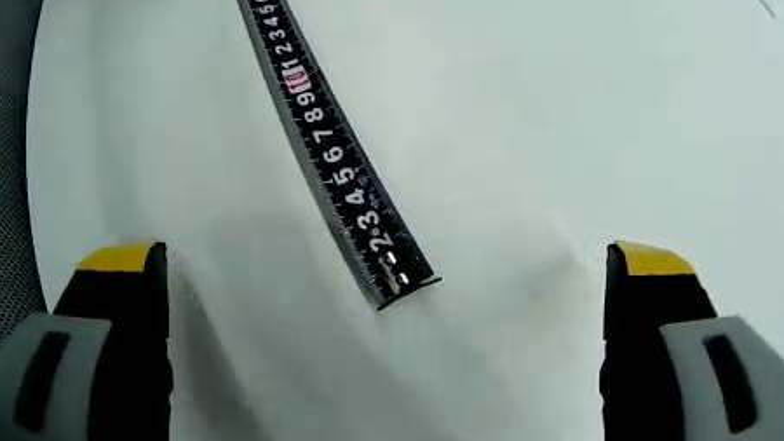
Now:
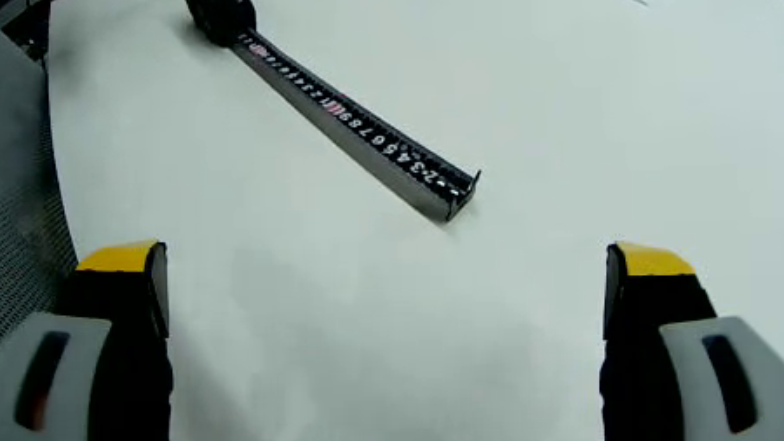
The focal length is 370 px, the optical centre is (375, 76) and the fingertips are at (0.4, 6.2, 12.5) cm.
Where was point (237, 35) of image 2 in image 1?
out of view
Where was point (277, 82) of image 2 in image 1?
[247, 16]
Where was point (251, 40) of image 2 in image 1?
out of view
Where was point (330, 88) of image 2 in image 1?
[303, 43]
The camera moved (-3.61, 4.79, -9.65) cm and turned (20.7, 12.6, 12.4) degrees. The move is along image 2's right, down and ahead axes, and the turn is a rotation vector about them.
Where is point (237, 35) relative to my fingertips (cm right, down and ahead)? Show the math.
Same point in image 1: out of view, so can't triangulate
Depth by eye: about 31.2 cm
Right of the camera: about -12.2 cm
Down from the camera: about -3.6 cm
From the fingertips = (right, down, depth) - fingertips = (-12.2, -3.6, 31.2) - (0.4, 6.2, 12.5) = (-12.6, -9.8, 18.7) cm
Between the fingers? no
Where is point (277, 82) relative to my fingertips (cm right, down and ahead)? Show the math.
Same point in image 1: (247, 16)
Lens distortion: small
Corrected for the turn = (247, 16) rotated by (-20.7, -12.6, -12.4) degrees = (146, 195)
Parallax in x = 146 - 277 = -131 px
Pixels from centre = 146 - 375 = -229 px
Depth = (focal length * move right - pixels from centre * move ahead) / parallax = (370 * (-3.61) - (-229) * (-9.65)) / (-131) = (-1335.7 - 2209.85) / (-131) = -3545.55 / (-131) = 27.1 cm
Right of the camera = (x - centre x) * depth / focal length = (277 - 375) * 27.1 / 370 = -7.2 cm
Down from the camera = (y - centre y) * depth / focal length = (82 - 76) * 27.1 / 370 = 0.4 cm
From the fingertips = (right, down, depth) - fingertips = (-7.2, 0.4, 27.1) - (0.4, 6.2, 12.5) = (-7.6, -5.8, 14.6) cm
Between the fingers? no
